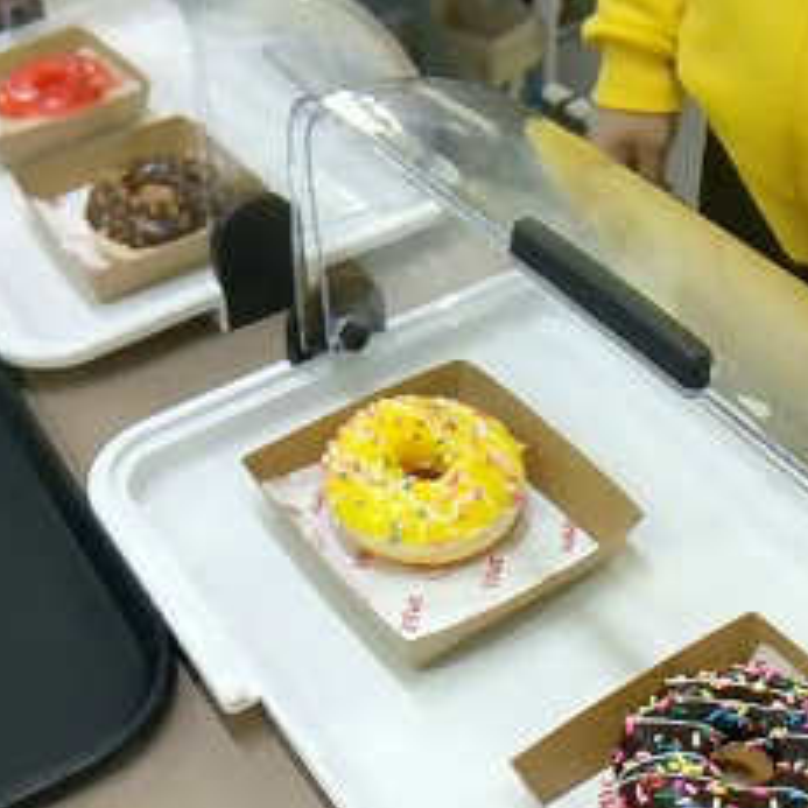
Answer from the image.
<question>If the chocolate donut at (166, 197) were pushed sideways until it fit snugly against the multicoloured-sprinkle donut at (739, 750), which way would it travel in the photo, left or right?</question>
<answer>Right.</answer>
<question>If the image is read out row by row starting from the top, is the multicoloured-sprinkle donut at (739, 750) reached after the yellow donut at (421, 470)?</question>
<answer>Yes.</answer>
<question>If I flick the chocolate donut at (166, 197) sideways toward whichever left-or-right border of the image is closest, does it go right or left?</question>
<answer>Left.</answer>
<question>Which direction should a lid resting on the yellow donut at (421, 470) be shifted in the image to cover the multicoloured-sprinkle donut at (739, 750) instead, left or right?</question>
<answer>Right.</answer>
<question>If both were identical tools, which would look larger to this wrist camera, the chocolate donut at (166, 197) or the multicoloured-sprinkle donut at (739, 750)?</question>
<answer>The multicoloured-sprinkle donut.</answer>
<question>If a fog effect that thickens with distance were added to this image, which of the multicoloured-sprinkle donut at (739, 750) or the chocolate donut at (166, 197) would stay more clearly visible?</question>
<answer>The multicoloured-sprinkle donut.</answer>
